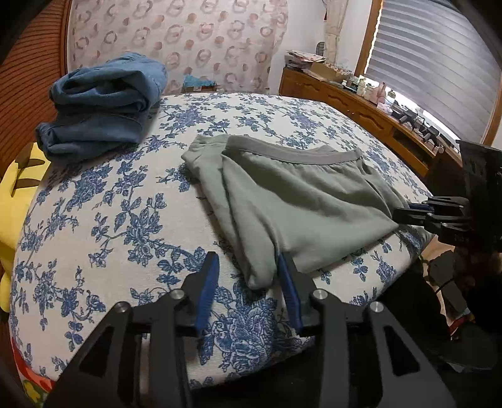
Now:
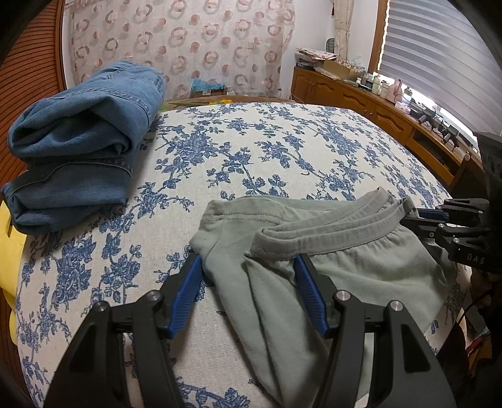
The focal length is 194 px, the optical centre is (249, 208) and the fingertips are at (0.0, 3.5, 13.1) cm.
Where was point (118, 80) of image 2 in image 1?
[136, 64]
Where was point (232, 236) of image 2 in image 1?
[211, 155]
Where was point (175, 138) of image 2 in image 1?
[174, 112]
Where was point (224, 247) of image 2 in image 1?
[205, 160]
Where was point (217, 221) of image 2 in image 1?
[201, 146]
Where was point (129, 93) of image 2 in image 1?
[147, 73]
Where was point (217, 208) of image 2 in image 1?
[201, 139]
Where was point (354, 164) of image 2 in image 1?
[312, 134]
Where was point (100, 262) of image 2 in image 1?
[115, 176]
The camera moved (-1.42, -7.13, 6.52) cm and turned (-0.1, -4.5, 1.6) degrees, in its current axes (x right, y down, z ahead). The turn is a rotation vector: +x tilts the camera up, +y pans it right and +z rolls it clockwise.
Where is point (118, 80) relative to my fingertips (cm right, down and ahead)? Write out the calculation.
In image 1: (136, 64)
Lens distortion: too large to triangulate
Depth by eye ~ 15.4 cm
Right of the camera ~ -16.0 cm
Down from the camera ~ -15.5 cm
Offset = (right, down, depth) - fingertips = (-16.0, -15.5, 15.4) - (0.0, 3.5, 13.1) = (-16.0, -19.0, 2.3) cm
Would the fingertips close on that exact spot? no
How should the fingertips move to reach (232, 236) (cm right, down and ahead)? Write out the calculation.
In image 1: (211, 155)
Lens distortion: small
Corrected for the turn = (211, 155) rotated by (0.1, 4.5, -1.6) degrees = (225, 156)
Parallax in y = 156 - 236 = -80 px
Pixels from centre = 156 - 208 = -52 px
Depth = (focal length * move down - pixels from centre * move ahead) / parallax = (194 * (-7.13) - (-52) * 6.52) / (-80) = (-1383.22 - (-339.04)) / (-80) = -1044.18 / (-80) = 13.1 cm
Right of the camera = (x - centre x) * depth / focal length = (232 - 249) * 13.1 / 194 = -1.1 cm
Down from the camera = (y - centre y) * depth / focal length = (236 - 208) * 13.1 / 194 = 1.9 cm
Offset = (right, down, depth) - fingertips = (-1.1, 1.9, 13.1) - (0.0, 3.5, 13.1) = (-1.1, -1.6, 0.0) cm
Would the fingertips close on that exact spot? maybe
